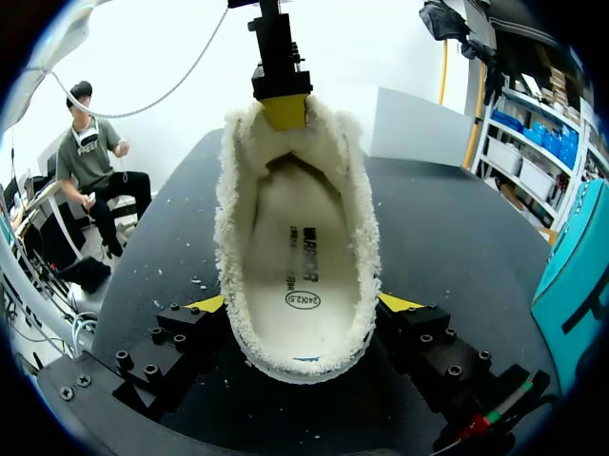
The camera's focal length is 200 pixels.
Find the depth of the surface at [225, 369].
around 84 mm
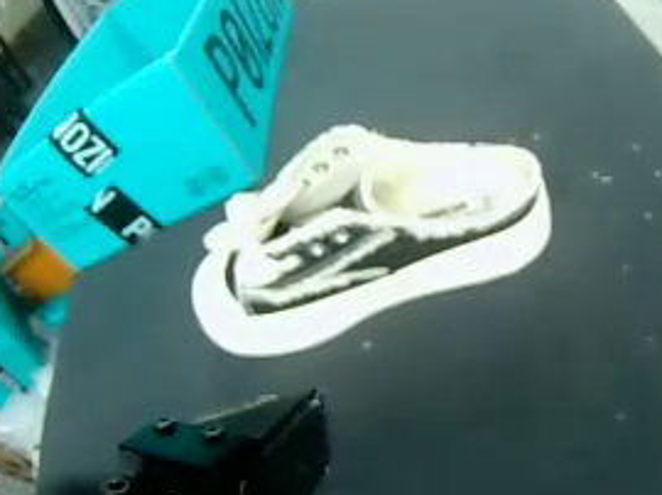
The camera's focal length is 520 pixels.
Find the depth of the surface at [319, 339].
around 360 mm
